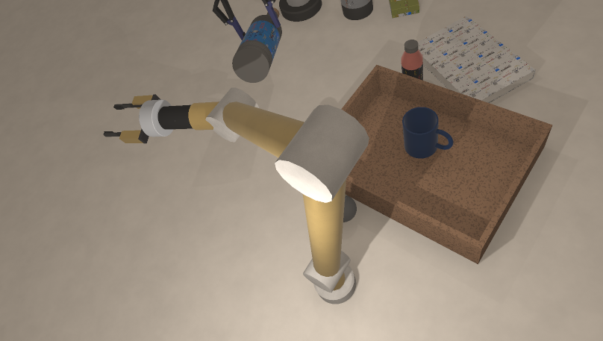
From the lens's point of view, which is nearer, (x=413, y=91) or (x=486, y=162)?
(x=486, y=162)

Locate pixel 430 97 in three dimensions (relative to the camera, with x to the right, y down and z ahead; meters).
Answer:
(0.294, -0.166, 1.001)

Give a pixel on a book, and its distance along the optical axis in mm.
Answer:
(473, 61), 1045 mm

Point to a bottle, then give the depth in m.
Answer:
(412, 60), 0.987 m

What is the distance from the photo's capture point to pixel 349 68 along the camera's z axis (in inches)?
45.98

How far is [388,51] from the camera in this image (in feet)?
3.825

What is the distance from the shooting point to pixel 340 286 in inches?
32.51

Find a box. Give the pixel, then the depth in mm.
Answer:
(403, 3), 1209 mm

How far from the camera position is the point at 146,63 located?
4.542 feet

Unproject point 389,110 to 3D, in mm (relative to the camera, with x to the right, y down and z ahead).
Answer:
(210, -145, 1060)

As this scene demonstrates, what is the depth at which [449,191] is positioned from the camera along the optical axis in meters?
0.912

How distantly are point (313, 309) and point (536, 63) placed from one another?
2.503ft

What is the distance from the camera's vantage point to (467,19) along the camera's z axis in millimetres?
1121

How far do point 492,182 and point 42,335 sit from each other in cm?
101.0

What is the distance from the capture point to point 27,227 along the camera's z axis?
3.748 feet

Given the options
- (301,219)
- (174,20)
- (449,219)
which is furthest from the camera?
(174,20)

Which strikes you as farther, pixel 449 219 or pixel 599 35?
pixel 599 35

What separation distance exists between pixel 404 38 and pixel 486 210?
53.6 centimetres

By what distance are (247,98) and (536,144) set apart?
555mm

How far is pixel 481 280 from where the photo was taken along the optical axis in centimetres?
80.8
